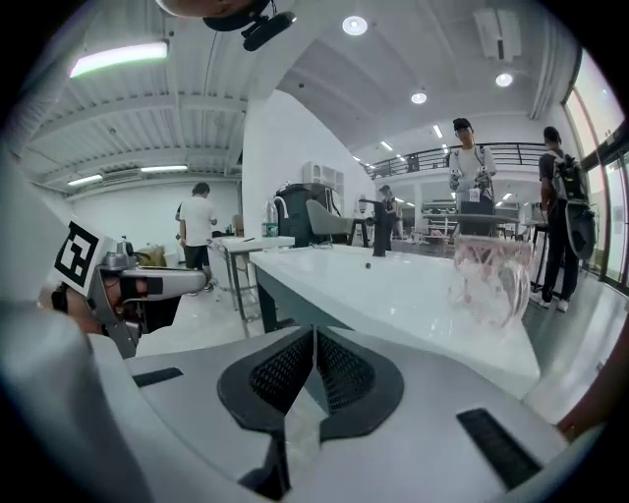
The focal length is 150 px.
I wonder if the surface at 207,255 is further away from the camera than the surface at 203,153. Yes or no?
No
Measure how far the surface at 219,177 and the surface at 316,189 are from each other. [m] Digits only.
3.87
At what distance from the camera does the surface at 362,312 appear? [m] Digits only.
0.15
How much distance separates the camera from the surface at 219,177? [m] Digits only.
3.63
